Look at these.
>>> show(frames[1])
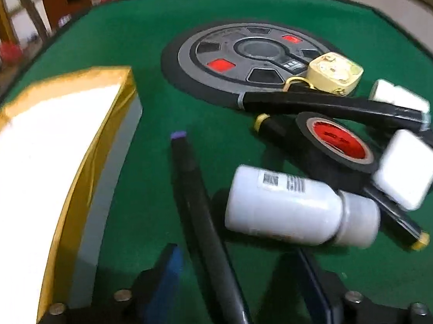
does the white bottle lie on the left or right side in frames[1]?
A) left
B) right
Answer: B) right
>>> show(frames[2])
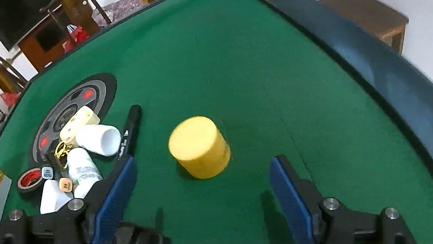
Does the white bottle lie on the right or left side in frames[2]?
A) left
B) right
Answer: A) left
